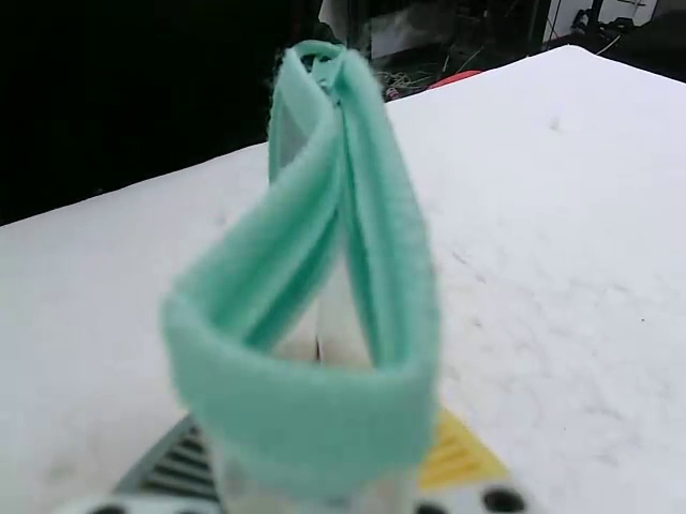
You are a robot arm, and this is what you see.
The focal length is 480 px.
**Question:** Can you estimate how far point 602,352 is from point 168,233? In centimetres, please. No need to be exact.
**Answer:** 35 cm

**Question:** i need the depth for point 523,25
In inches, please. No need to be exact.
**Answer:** Estimated at 87 in.

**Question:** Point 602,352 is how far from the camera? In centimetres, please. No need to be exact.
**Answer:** Estimated at 30 cm.

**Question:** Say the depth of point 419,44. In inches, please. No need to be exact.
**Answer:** 98 in, roughly.

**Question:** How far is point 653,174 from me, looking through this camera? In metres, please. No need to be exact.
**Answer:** I'd say 0.45 m.

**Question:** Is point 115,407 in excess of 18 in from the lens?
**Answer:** No.

